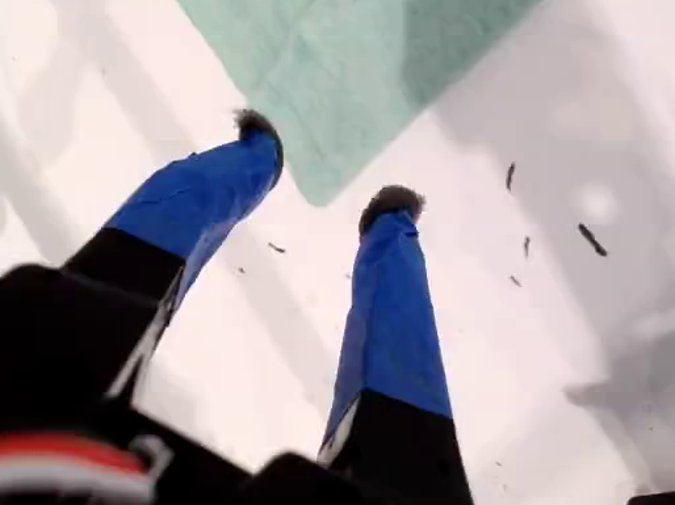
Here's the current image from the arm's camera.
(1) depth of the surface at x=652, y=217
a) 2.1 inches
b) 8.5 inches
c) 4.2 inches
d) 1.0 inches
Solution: b
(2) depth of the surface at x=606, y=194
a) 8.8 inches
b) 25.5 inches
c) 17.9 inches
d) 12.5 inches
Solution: a
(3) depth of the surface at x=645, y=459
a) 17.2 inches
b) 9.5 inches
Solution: b
